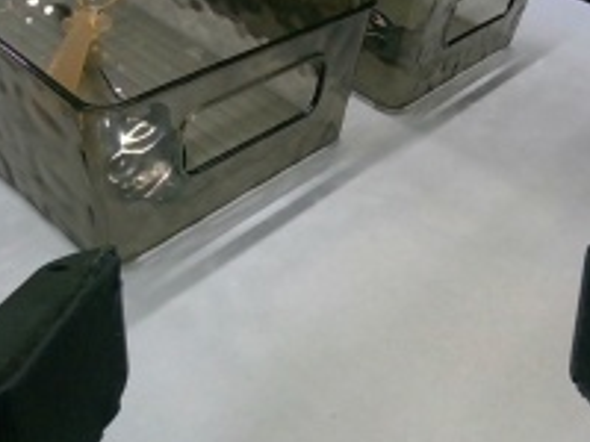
Operator: For this image, determine the depth of the point at [122, 92]. I need it in inches.
Robot: 13.3 in.
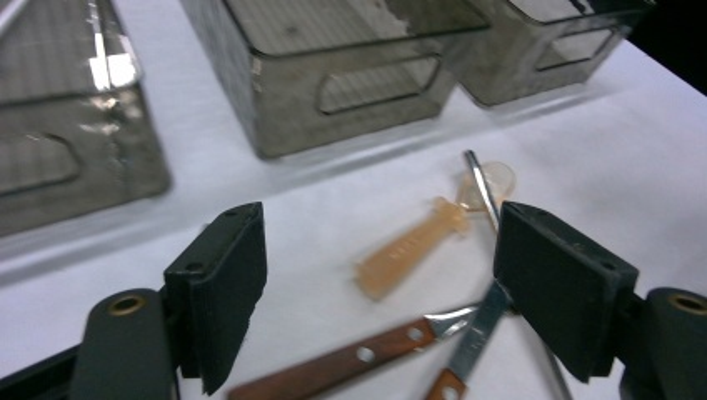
Operator: For this image, determine the depth of the point at [85, 194]. I need it in inches.
Robot: 6.7 in.
